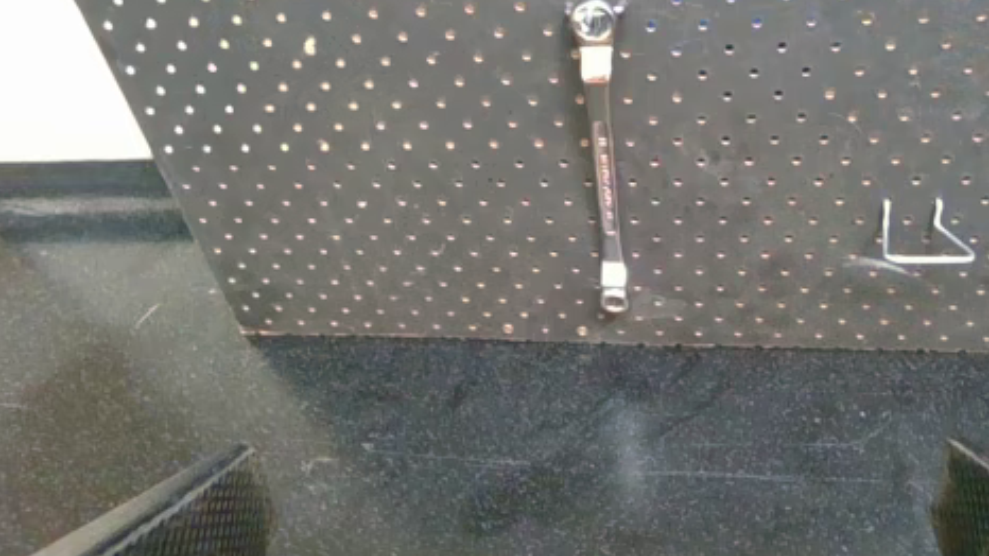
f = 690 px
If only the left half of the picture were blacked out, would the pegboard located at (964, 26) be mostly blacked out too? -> No.
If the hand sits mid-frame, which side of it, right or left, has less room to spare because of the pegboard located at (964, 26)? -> Right.
